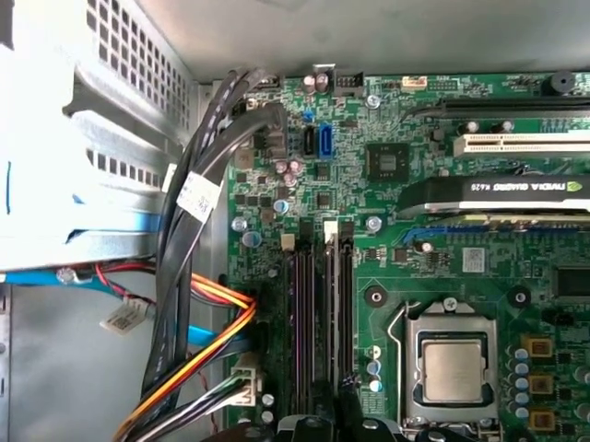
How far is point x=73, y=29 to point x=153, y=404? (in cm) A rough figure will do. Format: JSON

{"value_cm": 14}

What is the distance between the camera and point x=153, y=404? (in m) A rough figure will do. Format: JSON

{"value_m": 0.15}

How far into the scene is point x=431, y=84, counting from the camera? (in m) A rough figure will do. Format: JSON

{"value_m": 0.19}

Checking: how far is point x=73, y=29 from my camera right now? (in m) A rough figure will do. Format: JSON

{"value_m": 0.10}

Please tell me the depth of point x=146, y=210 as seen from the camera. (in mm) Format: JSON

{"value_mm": 144}

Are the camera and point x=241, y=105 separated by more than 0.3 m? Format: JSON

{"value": false}

